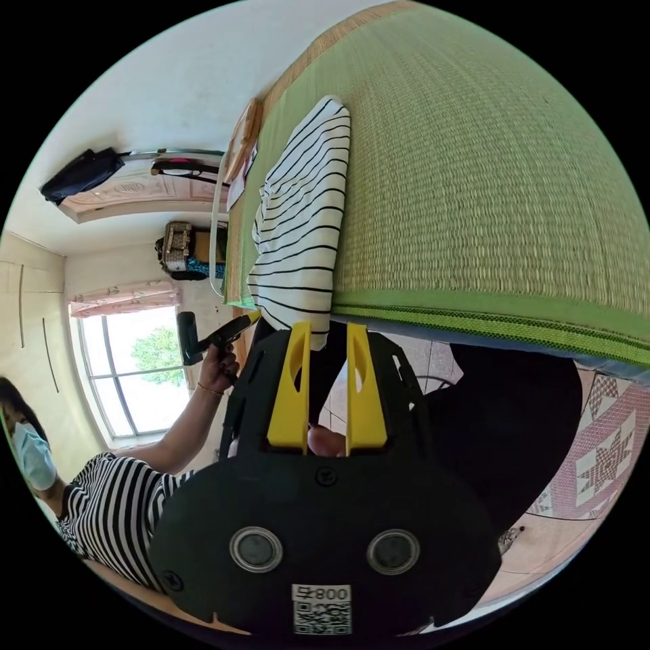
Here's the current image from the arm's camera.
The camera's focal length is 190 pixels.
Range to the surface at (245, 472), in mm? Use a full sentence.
The camera sees the surface at (245, 472) at a depth of 44 millimeters.
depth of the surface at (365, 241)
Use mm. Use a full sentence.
The surface at (365, 241) has a depth from the camera of 132 millimeters.
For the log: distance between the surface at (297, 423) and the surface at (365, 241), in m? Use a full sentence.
The Euclidean distance from the surface at (297, 423) to the surface at (365, 241) measures 0.13 meters.
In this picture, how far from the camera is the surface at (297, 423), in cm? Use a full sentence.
Relative to the camera, the surface at (297, 423) sits at a depth of 6 centimeters.
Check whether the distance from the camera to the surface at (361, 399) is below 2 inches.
no
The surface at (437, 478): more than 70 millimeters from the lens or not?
no
